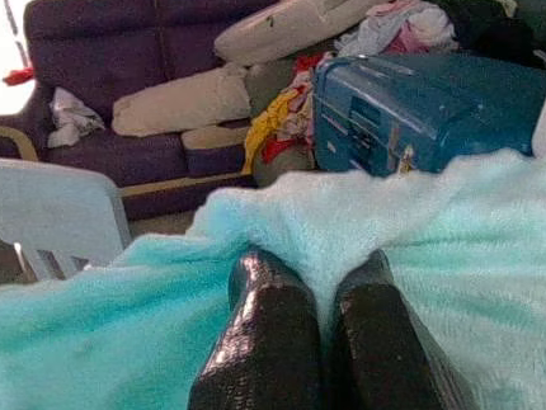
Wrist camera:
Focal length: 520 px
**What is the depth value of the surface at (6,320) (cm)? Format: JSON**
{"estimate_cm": 12}

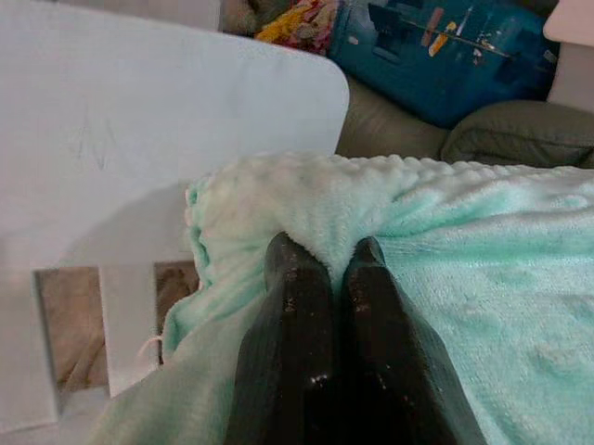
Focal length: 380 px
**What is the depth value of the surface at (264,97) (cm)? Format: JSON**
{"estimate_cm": 30}

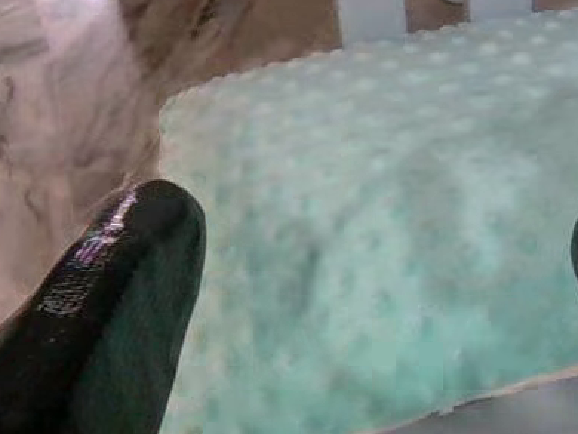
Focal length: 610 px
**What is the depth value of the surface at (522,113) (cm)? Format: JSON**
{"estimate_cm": 29}

